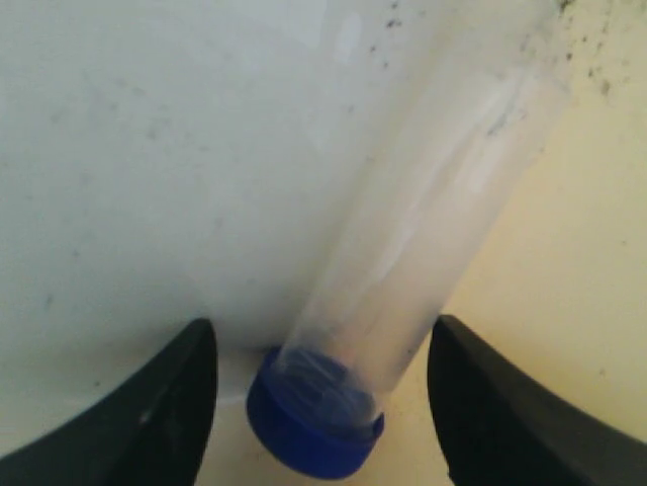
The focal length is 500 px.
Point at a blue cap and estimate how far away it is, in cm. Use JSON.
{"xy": [308, 430], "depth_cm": 10.7}
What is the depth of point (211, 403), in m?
0.114
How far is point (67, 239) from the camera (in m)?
0.094
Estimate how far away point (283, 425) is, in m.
0.109
